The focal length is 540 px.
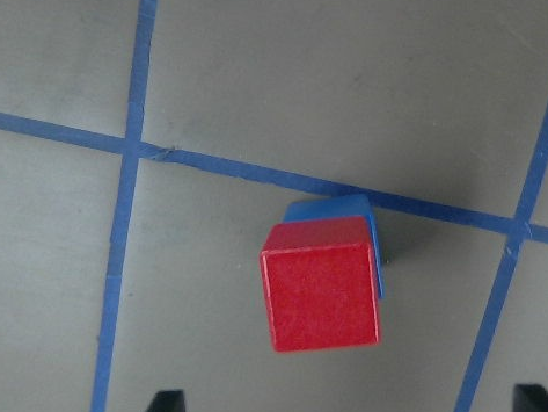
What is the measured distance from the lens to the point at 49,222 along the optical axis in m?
0.344

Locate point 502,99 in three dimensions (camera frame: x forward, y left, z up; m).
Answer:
(0.297, -0.129, 0.060)

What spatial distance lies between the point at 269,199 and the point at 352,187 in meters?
0.051

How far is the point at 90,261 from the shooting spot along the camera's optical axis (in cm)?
34.7

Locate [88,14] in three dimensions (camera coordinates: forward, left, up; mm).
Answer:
(312, 105, 109)

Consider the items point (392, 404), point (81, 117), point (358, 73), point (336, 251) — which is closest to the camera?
point (336, 251)

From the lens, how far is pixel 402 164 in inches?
12.28

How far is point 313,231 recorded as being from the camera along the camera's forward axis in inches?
10.04

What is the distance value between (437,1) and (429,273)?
15.7cm

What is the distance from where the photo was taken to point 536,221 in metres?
0.311

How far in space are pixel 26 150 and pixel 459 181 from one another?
0.260 meters

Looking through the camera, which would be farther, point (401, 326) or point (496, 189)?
point (401, 326)

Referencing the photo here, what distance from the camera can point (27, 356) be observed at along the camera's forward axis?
0.368m

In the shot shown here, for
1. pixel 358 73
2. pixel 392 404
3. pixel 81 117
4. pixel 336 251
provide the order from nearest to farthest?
1. pixel 336 251
2. pixel 358 73
3. pixel 81 117
4. pixel 392 404

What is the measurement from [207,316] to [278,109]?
0.138 metres

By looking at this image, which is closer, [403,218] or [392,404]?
[403,218]

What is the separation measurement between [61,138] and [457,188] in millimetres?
237

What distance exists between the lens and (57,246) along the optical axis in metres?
0.347

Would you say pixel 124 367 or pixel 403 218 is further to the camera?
pixel 124 367

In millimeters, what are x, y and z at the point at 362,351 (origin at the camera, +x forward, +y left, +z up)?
(342, -56, -93)

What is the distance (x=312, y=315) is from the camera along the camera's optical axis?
0.237 meters

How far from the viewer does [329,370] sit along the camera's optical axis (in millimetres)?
347
